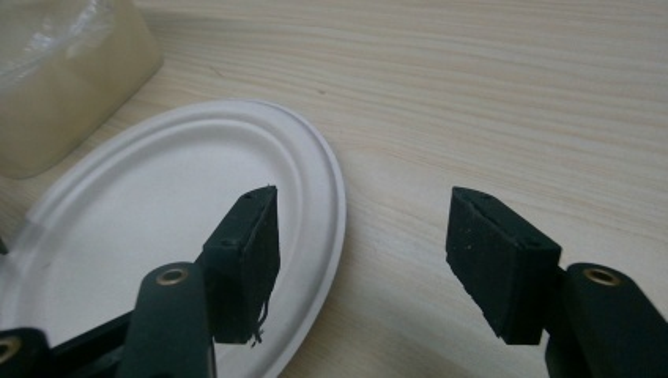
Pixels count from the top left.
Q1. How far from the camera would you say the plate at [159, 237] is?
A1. Around 0.169 m.

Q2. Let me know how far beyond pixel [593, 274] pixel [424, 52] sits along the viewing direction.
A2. Around 0.155 m.

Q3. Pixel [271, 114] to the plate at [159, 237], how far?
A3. Around 0.086 m.

